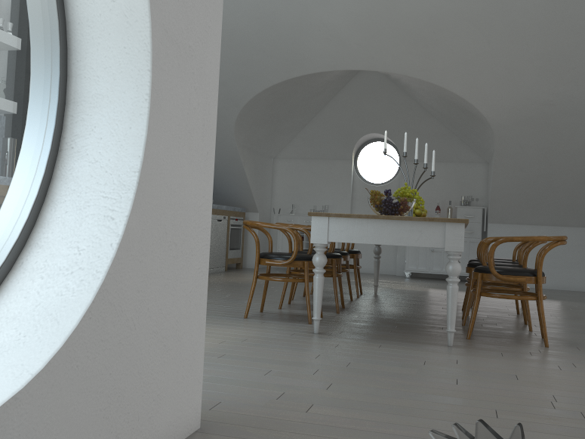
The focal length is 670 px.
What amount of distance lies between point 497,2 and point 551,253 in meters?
4.18

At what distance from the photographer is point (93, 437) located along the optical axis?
1.59m

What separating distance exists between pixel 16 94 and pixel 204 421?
115 feet

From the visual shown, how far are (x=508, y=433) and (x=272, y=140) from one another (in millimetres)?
8603

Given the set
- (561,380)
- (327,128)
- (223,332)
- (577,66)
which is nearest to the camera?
(561,380)

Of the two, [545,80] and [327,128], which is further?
[327,128]

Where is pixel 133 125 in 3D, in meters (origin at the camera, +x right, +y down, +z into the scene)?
(-0.43, -0.25, 1.79)

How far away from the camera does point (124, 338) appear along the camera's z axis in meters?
1.72

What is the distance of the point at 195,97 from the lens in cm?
209

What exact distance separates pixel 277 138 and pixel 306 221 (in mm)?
1414

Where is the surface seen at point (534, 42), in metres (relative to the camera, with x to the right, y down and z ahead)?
(2.66, -1.94, 7.39)

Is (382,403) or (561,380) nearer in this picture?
(382,403)

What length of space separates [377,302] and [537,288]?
2066 mm

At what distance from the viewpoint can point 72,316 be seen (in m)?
1.52

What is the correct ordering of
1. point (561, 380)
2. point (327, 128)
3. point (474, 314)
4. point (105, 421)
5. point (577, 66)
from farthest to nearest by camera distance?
1. point (327, 128)
2. point (577, 66)
3. point (474, 314)
4. point (561, 380)
5. point (105, 421)

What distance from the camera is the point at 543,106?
8084 mm

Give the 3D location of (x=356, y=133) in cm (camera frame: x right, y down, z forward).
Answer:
(103, -139, 1081)

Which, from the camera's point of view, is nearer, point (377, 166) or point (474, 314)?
point (474, 314)

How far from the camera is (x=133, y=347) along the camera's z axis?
1.77 m

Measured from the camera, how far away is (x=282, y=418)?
2.44 meters

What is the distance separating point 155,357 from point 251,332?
8.05 feet

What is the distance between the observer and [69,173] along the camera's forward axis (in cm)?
180

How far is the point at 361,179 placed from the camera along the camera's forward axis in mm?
11382
